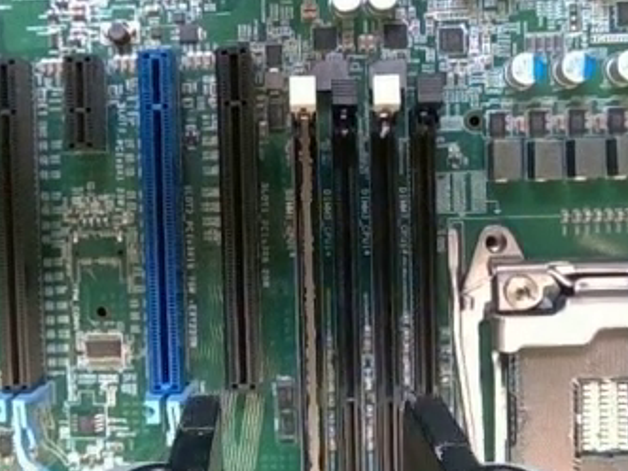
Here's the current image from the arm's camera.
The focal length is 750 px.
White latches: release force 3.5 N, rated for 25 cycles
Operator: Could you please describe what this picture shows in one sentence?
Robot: It shows a close view of a green computer motherboard with long upright slots, a metal-framed CPU socket at the lower right, and two dark gripper tips at the bottom edge.
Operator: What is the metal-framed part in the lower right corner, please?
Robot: A CPU socket
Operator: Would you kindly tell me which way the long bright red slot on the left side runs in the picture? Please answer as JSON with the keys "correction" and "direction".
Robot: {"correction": "The brightly coloured slot on the left side is blue, not red.", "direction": "vertical"}
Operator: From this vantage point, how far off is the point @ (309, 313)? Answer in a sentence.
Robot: That's 201 millimeters.
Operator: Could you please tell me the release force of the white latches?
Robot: 3.5 N
